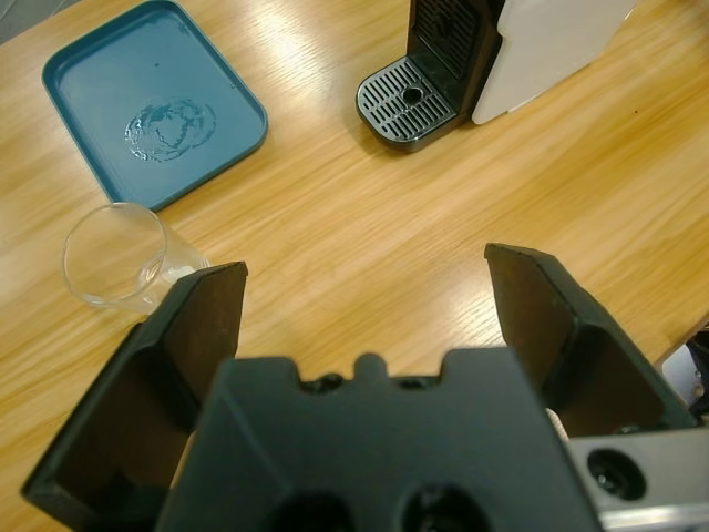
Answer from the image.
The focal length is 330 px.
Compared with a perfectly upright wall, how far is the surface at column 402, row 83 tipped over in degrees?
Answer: 87
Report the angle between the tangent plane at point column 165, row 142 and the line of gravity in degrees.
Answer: 89
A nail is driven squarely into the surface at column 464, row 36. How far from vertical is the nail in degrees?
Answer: 86
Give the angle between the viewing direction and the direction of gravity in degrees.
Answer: 17
